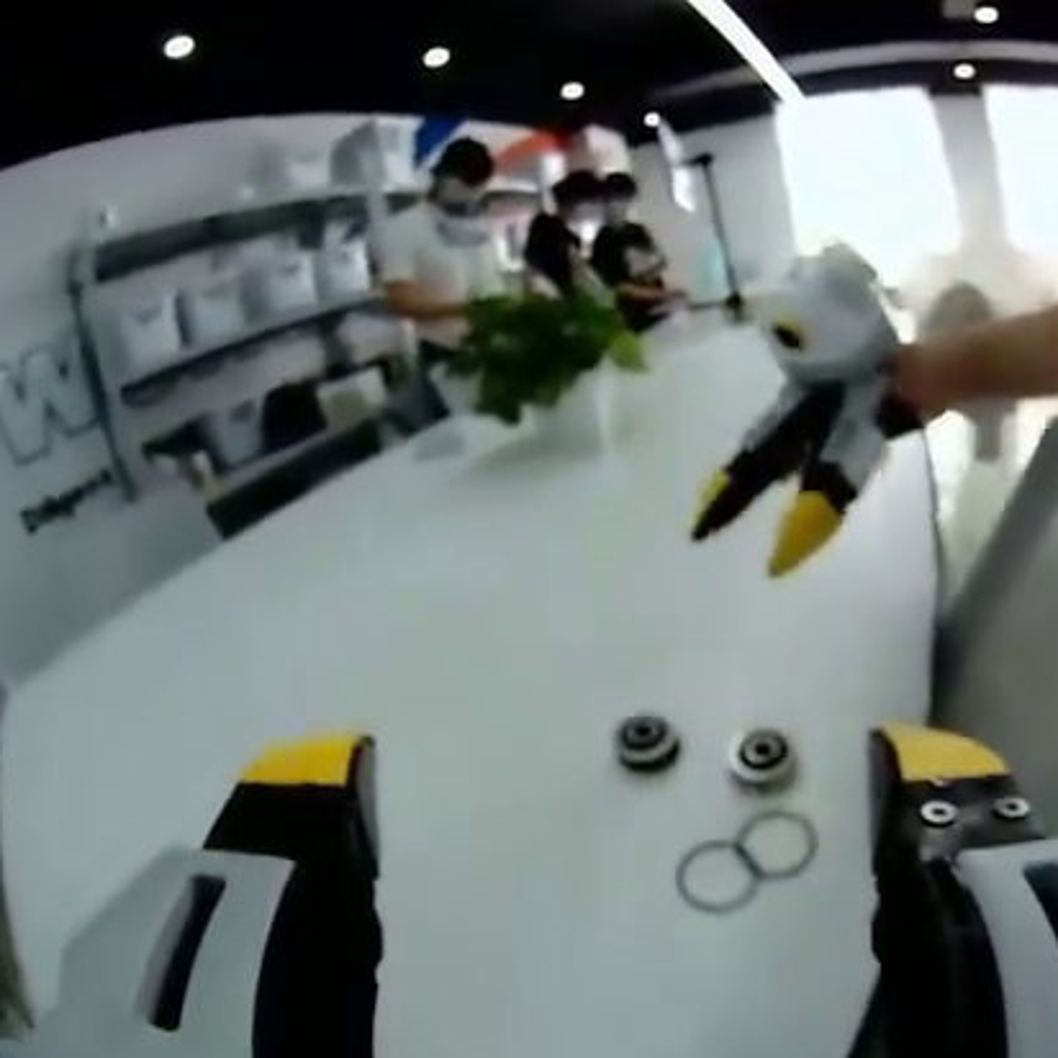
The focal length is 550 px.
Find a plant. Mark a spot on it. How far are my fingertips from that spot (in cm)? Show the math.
Where the fingertips would meet: pixel (625, 738), depth: about 11.6 cm
Plant: pixel (532, 342), depth: about 88.0 cm
Ahead = object depth - fingertip depth = 88.0 - 11.6 = 76.4 cm
Right of the fingertips: about -13.1 cm
Down from the fingertips: about -29.1 cm
Total distance = sqrt(ahead^2 + right^2 + down^2) = sqrt(76.4^2 + (-13.1)^2 + (-29.1)^2) = 82.8 cm
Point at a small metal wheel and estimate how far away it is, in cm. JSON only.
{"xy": [648, 740], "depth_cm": 31.7}
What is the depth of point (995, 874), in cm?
4.8
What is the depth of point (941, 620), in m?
0.38
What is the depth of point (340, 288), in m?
2.15
